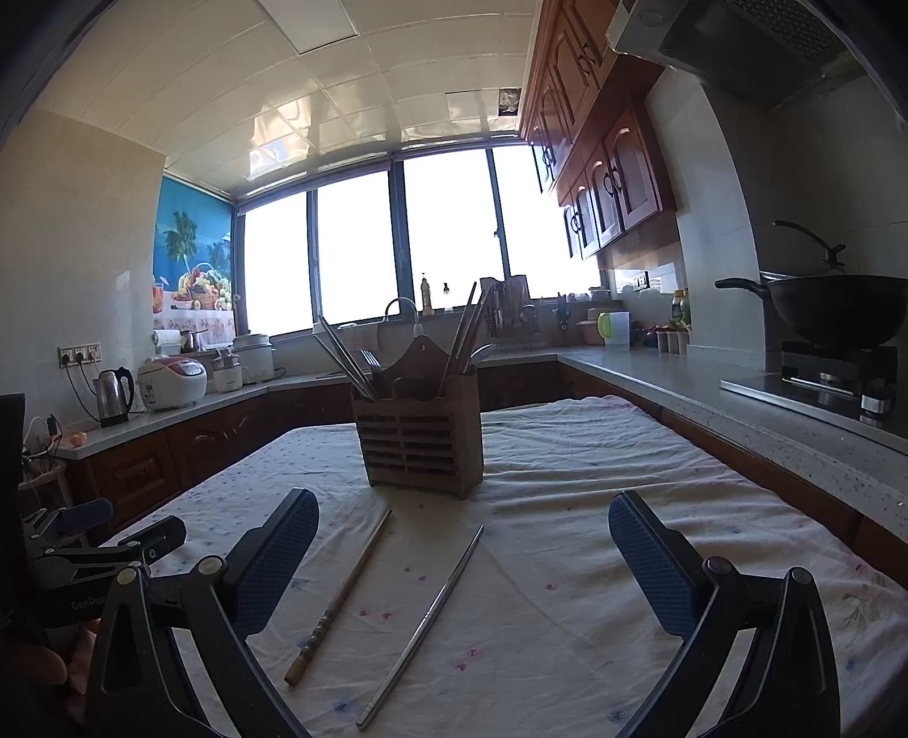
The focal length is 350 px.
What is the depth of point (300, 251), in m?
2.158
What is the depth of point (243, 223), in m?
2.111
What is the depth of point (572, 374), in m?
1.209
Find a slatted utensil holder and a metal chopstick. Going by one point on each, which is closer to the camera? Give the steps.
Slatted utensil holder: at (424, 444), depth ~ 38.2 cm
Metal chopstick: at (395, 670), depth ~ 14.6 cm
Depths: 14.6 < 38.2
Answer: metal chopstick
